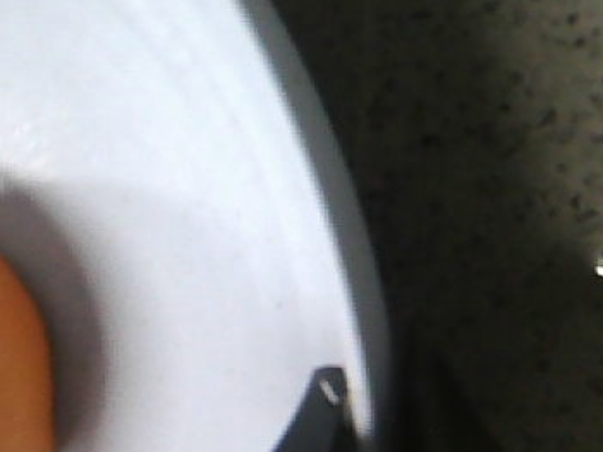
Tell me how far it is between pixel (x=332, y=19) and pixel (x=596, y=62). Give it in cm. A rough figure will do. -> 5
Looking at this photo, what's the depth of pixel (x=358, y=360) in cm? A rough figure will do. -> 10
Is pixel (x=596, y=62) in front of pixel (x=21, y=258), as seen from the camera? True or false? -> True.
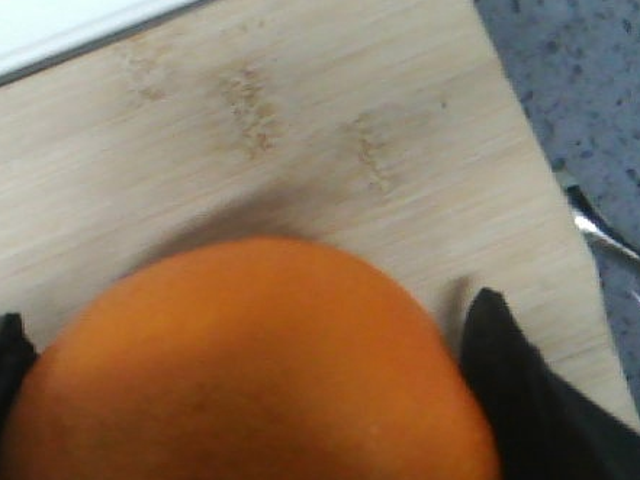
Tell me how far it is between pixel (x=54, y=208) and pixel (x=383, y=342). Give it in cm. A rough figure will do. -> 8
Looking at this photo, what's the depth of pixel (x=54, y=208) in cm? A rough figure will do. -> 14
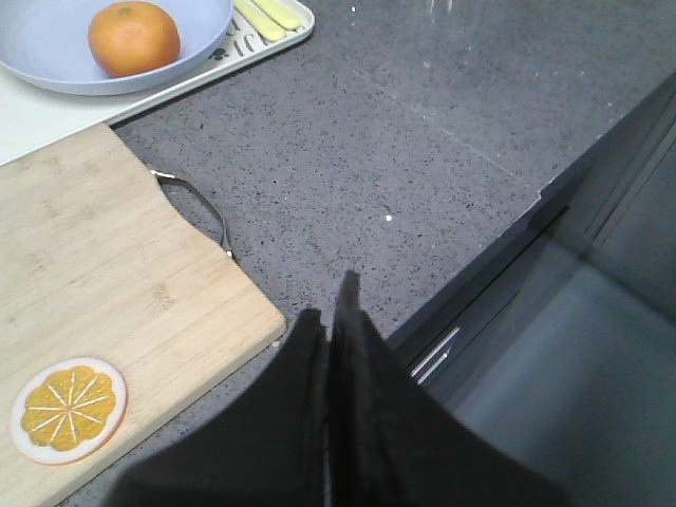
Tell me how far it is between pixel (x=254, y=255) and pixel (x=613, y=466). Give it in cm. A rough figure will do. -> 106
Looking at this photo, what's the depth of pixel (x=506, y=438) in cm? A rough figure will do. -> 111
